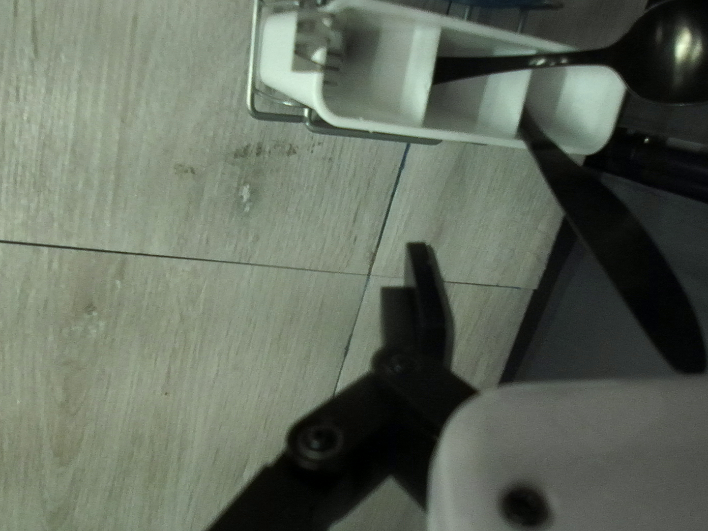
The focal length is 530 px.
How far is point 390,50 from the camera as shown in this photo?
198mm

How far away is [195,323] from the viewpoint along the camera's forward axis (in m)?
0.317

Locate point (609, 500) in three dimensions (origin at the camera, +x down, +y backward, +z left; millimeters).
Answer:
(30, -66, -32)

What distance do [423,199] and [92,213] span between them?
0.196 m

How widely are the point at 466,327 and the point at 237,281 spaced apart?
0.190m

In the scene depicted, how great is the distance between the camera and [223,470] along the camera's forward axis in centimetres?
37.0

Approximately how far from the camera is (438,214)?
36.0 cm

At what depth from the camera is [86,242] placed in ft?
0.899

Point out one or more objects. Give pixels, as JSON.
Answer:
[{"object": "black knife", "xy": [623, 246]}]

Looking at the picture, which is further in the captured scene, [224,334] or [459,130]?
[224,334]

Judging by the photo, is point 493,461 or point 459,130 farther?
point 459,130

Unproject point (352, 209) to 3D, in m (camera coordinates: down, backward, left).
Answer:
(-0.035, -0.332, 0.001)

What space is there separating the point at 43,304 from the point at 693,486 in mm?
292

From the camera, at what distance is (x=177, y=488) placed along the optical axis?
35.9 cm

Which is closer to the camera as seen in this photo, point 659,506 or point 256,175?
point 659,506

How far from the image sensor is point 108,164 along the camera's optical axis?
264 millimetres

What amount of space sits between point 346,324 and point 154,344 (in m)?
0.123

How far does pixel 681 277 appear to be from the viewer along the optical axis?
1.368ft
